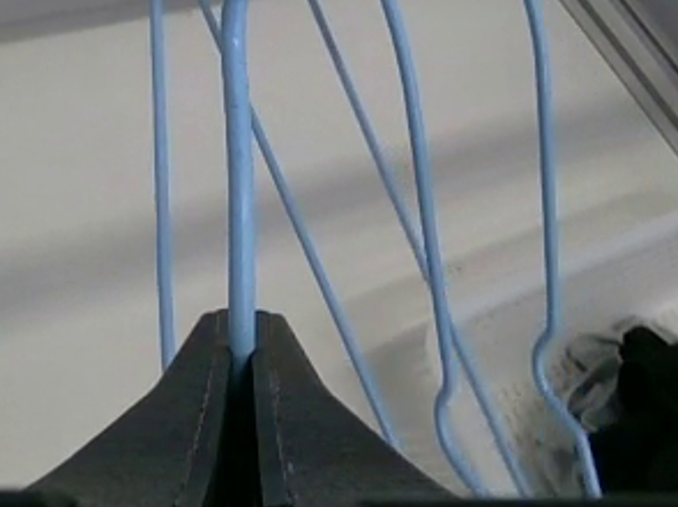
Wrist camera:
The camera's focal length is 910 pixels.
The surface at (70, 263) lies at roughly 24.1 in from the camera.
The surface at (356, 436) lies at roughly 3.7 in from the camera.
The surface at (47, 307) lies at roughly 23.4 in from the camera.
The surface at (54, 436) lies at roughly 21.9 in from the camera.
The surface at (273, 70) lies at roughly 29.3 in from the camera.
